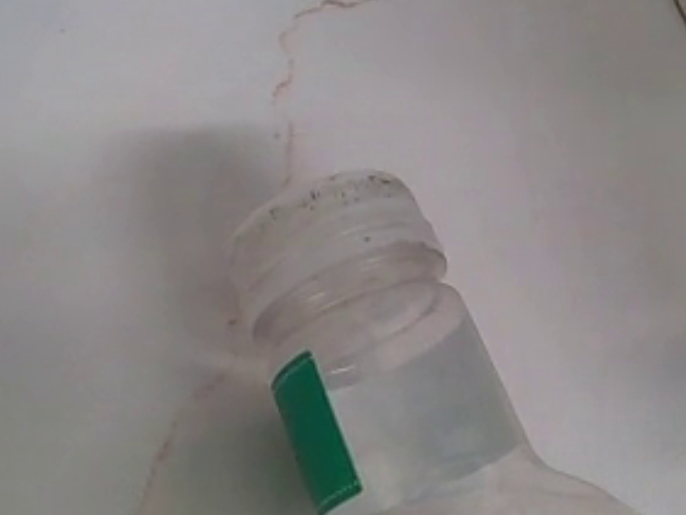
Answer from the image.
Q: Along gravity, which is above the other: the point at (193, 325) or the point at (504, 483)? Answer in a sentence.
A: It's the point at (504, 483).
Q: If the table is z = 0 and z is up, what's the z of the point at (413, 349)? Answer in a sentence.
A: Its height is 6.0 centimetres.
